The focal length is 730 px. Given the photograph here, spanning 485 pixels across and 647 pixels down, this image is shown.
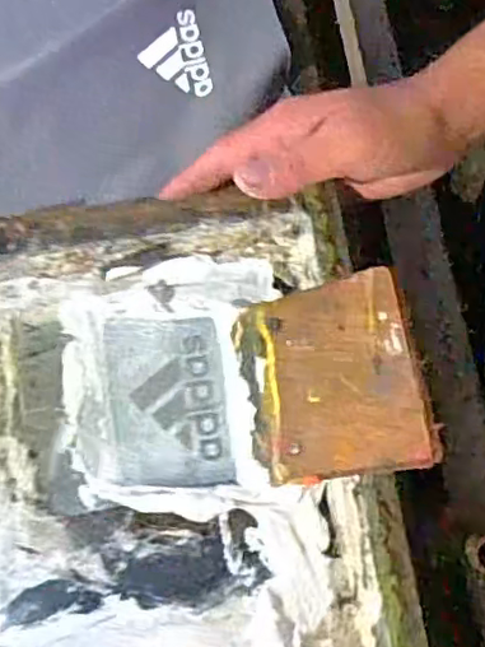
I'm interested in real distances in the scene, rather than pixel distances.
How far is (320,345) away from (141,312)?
0.114 meters

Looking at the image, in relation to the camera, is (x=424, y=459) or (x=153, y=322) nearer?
(x=424, y=459)

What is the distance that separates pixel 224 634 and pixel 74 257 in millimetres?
224

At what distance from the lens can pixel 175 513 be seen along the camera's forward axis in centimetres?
42.1

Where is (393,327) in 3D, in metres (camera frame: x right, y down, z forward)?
(0.078, 0.002, 0.378)

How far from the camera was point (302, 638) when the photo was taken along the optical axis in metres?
0.414

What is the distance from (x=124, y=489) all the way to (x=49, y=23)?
357mm

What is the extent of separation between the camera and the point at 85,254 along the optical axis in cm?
41.9

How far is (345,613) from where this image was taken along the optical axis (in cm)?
42.4

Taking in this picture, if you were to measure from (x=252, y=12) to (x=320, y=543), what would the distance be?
1.247ft

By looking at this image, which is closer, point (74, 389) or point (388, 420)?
point (388, 420)

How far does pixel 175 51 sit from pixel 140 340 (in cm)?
23.6

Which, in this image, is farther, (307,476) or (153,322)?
(153,322)

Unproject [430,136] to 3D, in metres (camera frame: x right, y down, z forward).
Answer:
(0.100, -0.100, 0.385)

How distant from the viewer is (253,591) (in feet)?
1.365

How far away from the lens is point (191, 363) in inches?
17.48

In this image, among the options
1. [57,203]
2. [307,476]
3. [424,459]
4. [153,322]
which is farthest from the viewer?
[57,203]

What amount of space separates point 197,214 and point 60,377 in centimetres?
12.6

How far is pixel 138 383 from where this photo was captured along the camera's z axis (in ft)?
1.436

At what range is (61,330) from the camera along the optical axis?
438mm

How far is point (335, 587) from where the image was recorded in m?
0.425

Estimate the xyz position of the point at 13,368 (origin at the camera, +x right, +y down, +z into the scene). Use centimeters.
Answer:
(-13.4, 2.6, 42.8)

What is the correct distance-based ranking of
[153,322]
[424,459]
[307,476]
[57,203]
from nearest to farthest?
[424,459] < [307,476] < [153,322] < [57,203]
